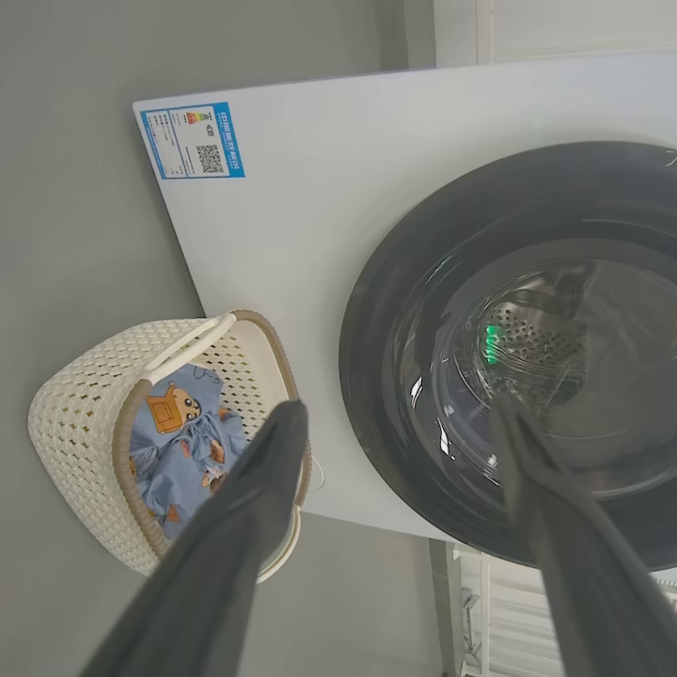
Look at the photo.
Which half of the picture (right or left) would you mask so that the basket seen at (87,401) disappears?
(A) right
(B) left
B
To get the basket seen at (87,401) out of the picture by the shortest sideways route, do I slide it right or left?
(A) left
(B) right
A
